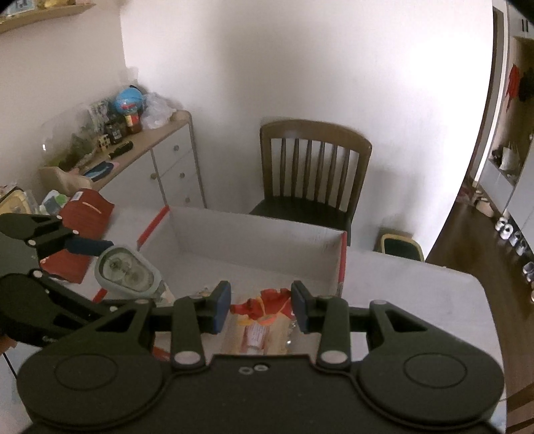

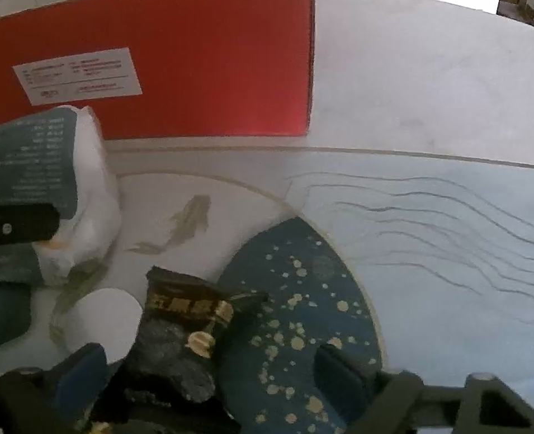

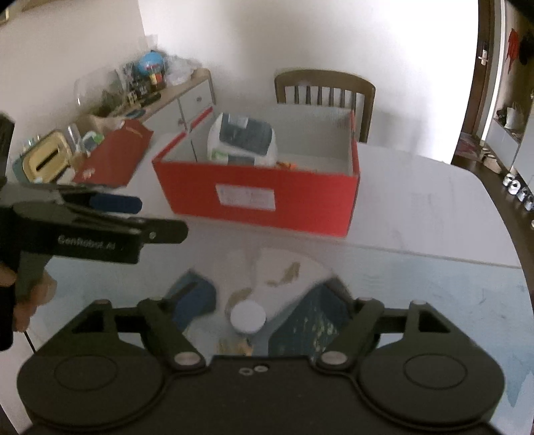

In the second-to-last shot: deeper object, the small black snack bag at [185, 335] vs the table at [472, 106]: The table.
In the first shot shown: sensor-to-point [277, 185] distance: 114 centimeters.
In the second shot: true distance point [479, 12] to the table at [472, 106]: 23 centimeters.
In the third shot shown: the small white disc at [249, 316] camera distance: 26 centimeters.
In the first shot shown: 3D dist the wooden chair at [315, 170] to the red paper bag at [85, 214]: 89 centimeters.
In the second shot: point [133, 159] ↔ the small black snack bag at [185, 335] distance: 15 centimeters.
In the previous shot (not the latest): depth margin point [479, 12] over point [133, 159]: 16 centimeters.
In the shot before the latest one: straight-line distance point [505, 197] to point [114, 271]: 24 centimeters.
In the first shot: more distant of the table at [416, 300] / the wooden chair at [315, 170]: The wooden chair.
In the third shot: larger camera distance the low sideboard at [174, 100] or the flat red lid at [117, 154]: The low sideboard.
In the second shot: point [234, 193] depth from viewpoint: 24 centimeters.
